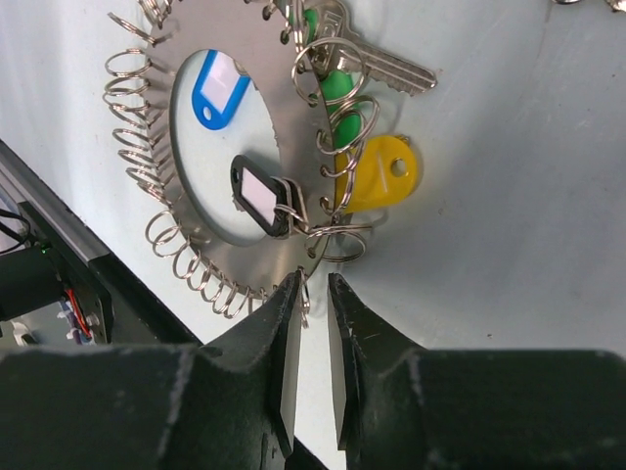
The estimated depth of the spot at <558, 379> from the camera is 0.032 m.
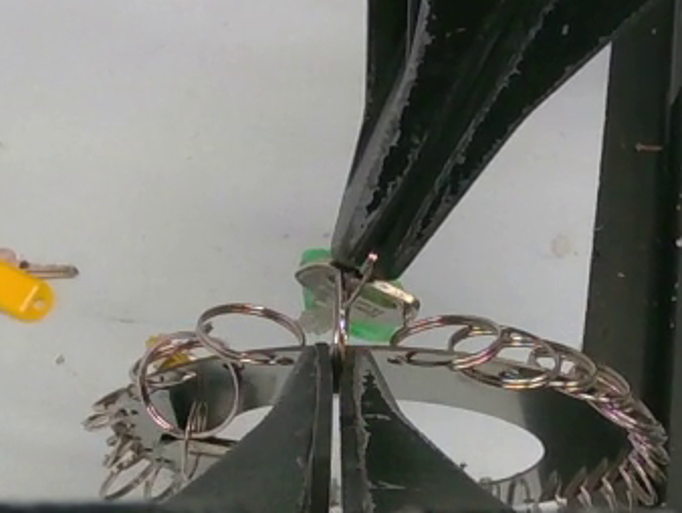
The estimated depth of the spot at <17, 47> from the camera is 0.469 m.
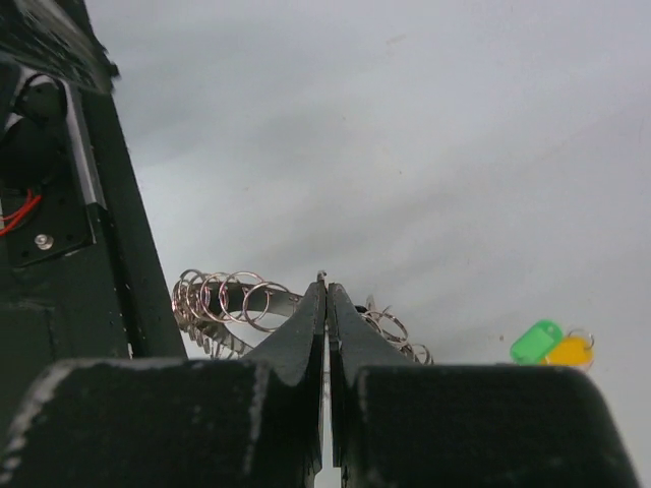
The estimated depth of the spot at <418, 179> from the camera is 0.386 m.
